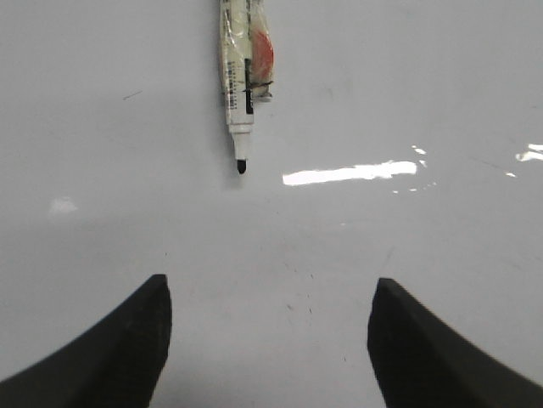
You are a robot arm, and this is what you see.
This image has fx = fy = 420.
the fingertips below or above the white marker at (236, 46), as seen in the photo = below
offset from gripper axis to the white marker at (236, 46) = left by 0.016 m; up by 0.064 m
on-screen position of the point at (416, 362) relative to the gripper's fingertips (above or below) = below
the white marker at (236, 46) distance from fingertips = 0.140 m
